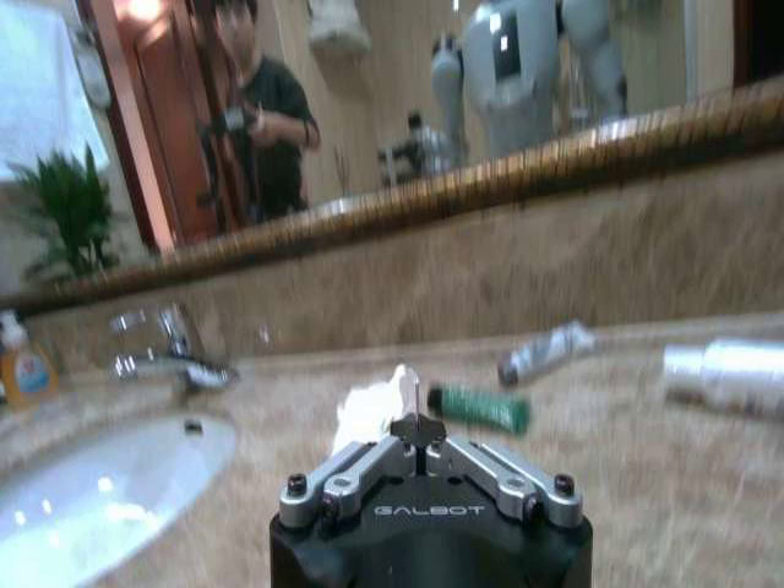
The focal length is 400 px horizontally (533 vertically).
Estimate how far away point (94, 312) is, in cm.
94.6
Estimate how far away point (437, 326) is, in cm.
56.6
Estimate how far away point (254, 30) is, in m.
1.634
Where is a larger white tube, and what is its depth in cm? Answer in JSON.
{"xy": [724, 373], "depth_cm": 31.6}
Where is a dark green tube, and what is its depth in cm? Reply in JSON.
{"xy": [480, 407], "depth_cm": 38.9}
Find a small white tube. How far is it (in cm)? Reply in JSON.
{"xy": [544, 352], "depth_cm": 44.3}
